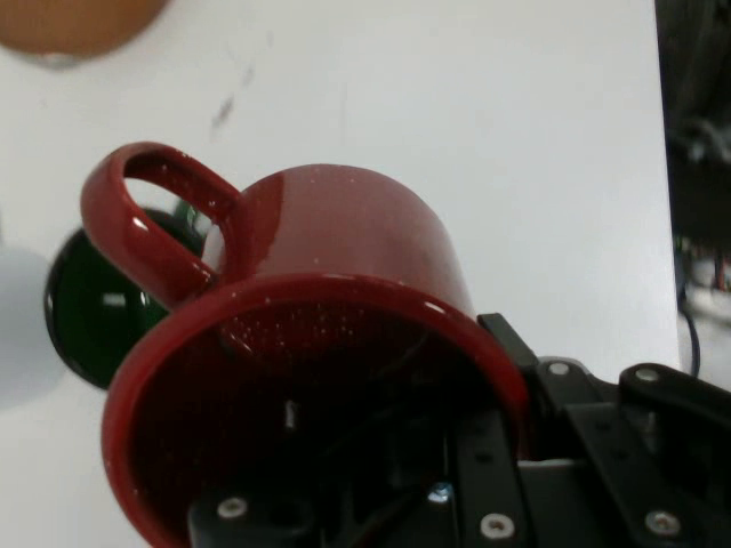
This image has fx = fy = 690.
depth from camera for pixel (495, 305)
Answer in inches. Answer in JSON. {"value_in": 14.4}
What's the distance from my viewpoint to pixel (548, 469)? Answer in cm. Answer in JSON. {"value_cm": 11.7}
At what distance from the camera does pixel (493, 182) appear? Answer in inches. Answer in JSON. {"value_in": 14.6}
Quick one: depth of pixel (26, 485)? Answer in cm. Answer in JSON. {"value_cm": 40.2}
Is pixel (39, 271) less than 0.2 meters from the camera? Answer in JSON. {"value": false}
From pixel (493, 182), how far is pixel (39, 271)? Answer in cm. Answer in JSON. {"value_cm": 26.7}
